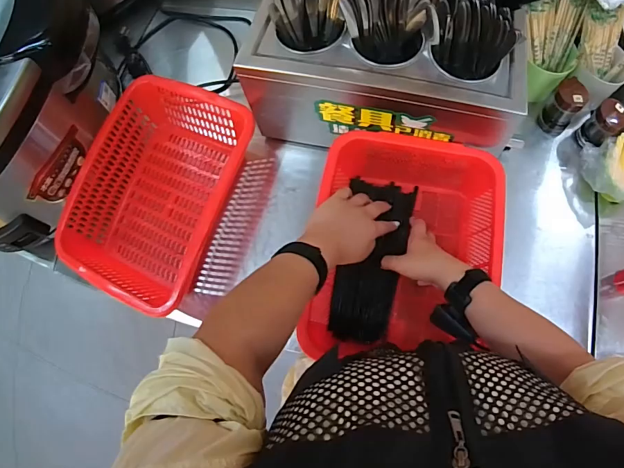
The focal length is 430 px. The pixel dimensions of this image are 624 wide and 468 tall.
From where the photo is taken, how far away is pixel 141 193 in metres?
0.752

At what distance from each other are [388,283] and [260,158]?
0.343 meters

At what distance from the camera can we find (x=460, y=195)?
0.656 m

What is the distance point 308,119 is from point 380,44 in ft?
0.652

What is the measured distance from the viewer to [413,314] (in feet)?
2.086

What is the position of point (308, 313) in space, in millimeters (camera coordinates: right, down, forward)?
(-7, 107, 577)

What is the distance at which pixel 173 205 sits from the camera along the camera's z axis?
0.740 meters

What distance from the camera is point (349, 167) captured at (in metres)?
0.682

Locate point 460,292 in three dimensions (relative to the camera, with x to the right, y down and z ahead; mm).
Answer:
(180, 76, 503)

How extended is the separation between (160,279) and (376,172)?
0.398 metres

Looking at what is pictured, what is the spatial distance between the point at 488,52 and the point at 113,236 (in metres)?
0.704

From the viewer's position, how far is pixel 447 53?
0.543 meters

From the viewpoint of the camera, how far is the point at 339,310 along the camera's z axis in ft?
2.119

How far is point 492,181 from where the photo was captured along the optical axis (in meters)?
0.587

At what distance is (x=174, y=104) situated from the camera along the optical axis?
2.330 ft

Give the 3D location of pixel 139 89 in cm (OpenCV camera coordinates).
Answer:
(-33.0, -24.2, 70.6)
